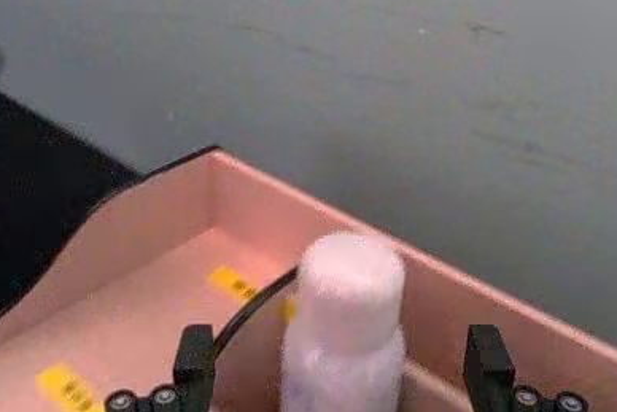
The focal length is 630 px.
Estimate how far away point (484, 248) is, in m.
0.39
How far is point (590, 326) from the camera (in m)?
0.36
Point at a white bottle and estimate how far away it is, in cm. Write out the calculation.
Location: (344, 349)
Edge pixels: (283, 350), (404, 354)
Apparent span = √((404 − 283)² + (354 − 350)²) = 121 px
Actual span ≈ 4.3 cm
Distance = focal length × actual span / apparent span = 630 × 4.3 / 121 = 22.4 cm
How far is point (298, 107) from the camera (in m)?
0.45
